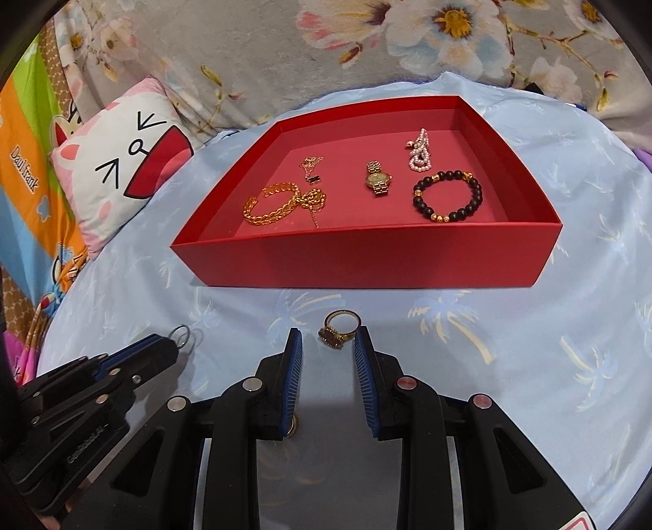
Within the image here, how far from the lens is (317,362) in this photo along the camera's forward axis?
0.129m

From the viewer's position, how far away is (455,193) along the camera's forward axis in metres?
0.180

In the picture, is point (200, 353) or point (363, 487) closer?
point (363, 487)

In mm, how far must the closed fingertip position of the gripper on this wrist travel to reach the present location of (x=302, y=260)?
47

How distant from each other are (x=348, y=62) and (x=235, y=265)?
426 millimetres

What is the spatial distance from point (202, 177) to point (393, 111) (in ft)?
1.022

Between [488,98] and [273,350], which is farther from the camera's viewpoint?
[488,98]

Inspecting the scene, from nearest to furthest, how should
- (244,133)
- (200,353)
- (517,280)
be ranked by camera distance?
(517,280)
(200,353)
(244,133)

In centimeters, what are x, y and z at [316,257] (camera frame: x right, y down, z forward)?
(-0.6, -0.9, 13.4)

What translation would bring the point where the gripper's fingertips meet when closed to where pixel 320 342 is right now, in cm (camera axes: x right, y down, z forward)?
(-0.5, 0.1, 0.7)

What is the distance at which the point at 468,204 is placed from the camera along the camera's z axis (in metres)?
0.169

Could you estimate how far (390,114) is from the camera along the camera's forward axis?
0.847 feet

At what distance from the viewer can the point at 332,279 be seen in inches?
5.81

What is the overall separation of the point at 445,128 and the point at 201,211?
0.950 ft

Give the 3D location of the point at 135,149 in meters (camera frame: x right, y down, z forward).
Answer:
(-0.402, -0.259, 0.363)

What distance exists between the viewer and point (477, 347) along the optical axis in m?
0.108

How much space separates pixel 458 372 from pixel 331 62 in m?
0.496

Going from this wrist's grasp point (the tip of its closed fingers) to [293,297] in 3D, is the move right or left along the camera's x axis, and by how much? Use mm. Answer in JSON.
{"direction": "left", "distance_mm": 23}

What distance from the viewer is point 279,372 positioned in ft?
0.287

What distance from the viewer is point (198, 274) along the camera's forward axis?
17.9 centimetres

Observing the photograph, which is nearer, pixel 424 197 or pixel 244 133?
pixel 424 197

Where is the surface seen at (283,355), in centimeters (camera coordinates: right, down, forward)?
(-1.8, 3.3, 9.9)

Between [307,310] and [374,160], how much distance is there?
0.581 ft

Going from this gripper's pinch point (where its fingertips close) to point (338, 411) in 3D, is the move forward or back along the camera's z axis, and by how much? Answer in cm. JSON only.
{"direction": "back", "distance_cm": 2.0}

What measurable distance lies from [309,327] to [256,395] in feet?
0.240

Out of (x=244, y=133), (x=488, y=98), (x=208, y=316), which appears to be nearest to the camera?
(x=208, y=316)

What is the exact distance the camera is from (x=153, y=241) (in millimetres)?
291
